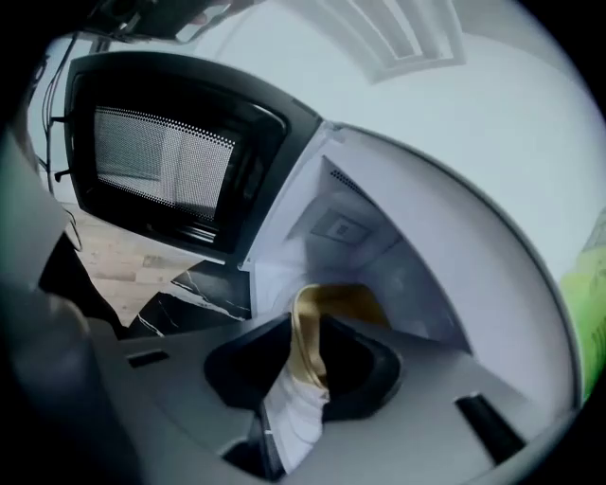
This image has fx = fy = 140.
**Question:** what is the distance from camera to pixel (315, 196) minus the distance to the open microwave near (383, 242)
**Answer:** About -123 millimetres

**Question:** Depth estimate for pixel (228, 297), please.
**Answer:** About 188 millimetres

